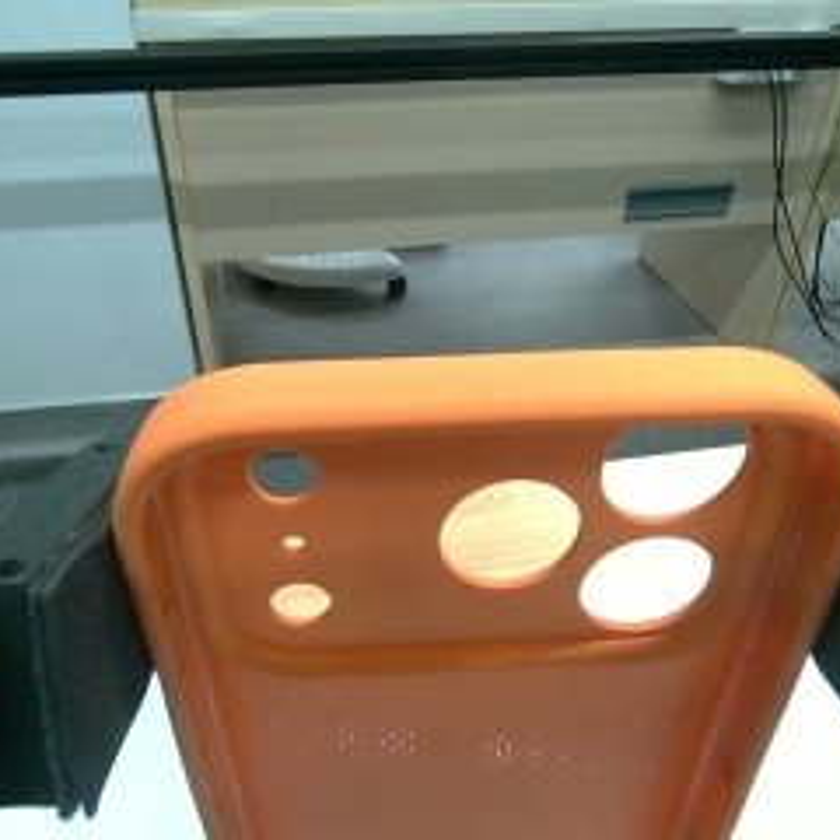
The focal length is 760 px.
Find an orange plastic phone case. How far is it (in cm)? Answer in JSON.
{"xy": [414, 691], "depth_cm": 9.4}
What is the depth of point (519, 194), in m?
1.369
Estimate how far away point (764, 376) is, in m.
0.072
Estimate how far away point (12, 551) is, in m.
0.069
